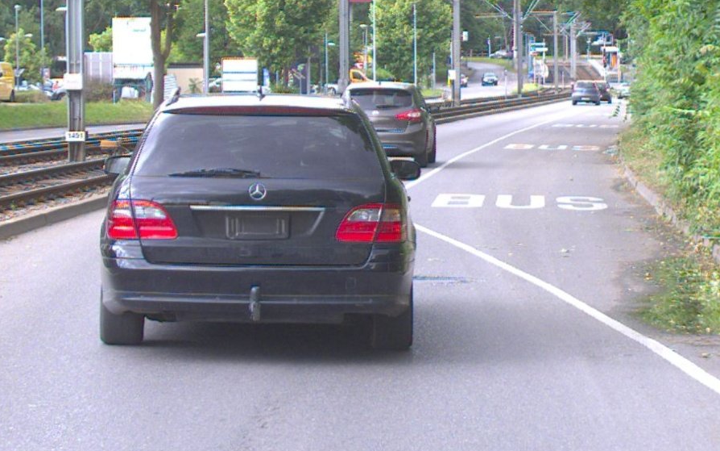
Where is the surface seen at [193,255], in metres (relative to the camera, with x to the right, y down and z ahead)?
(-0.87, 0.16, 14.41)

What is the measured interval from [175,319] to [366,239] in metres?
1.10

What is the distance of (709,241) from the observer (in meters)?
26.6

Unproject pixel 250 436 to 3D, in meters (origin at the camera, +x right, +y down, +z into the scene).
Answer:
(-0.48, 0.91, 12.12)

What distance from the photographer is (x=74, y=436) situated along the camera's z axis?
11913mm

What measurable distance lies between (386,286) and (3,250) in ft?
32.0

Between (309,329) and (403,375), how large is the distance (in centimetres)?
56

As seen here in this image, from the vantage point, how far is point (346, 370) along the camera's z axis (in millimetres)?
14916

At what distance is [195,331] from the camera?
1471cm

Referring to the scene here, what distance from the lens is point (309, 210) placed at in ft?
47.2

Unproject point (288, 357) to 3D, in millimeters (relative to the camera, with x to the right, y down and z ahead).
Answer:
(-399, 731, 15506)

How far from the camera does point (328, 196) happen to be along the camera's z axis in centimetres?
1440

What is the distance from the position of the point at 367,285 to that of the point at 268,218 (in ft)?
2.06

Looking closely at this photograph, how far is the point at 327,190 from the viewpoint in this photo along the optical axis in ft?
47.3

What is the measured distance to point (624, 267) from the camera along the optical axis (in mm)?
23128

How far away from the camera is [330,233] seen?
14.1 meters
